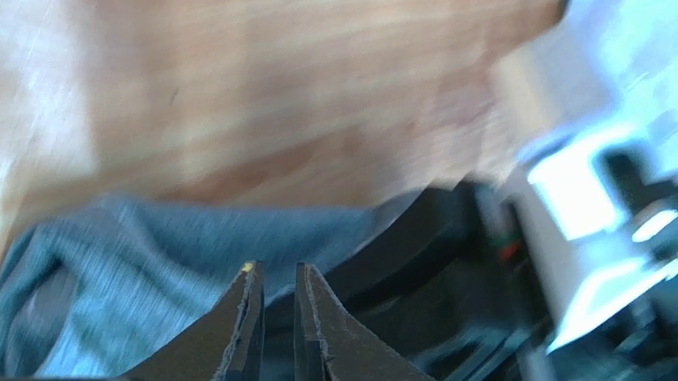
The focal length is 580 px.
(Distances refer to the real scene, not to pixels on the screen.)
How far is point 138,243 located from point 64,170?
3.9cm

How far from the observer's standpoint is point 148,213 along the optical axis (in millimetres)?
223

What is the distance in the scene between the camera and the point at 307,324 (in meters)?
0.101

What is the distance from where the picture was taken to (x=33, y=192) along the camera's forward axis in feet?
0.621

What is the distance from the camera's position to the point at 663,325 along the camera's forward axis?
0.670 ft

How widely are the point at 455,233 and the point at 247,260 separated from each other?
11.3cm

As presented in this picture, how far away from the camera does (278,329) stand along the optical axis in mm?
201

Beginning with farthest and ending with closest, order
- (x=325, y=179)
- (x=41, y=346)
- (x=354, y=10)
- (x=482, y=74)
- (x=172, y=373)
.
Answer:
1. (x=482, y=74)
2. (x=325, y=179)
3. (x=354, y=10)
4. (x=41, y=346)
5. (x=172, y=373)

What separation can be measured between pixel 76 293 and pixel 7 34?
9.4cm

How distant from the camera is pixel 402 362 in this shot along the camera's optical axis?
0.087 m

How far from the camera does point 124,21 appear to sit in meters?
0.193

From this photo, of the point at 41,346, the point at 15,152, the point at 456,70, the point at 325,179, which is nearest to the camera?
the point at 15,152

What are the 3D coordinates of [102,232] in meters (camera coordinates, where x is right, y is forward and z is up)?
(-0.089, 0.206, -0.016)

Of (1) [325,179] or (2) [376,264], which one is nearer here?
(2) [376,264]

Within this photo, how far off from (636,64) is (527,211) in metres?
0.241

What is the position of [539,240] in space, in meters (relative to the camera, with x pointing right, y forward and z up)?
(0.056, 0.168, -0.014)

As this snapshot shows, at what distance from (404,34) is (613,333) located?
180 millimetres

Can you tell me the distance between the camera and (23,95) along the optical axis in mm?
176

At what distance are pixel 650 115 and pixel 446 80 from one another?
118 mm

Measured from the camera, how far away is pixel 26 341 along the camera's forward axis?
0.197 meters

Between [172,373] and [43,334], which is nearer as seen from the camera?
[172,373]

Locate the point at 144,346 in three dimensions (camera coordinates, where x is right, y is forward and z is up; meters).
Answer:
(-0.081, 0.229, -0.065)

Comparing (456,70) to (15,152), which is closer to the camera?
(15,152)
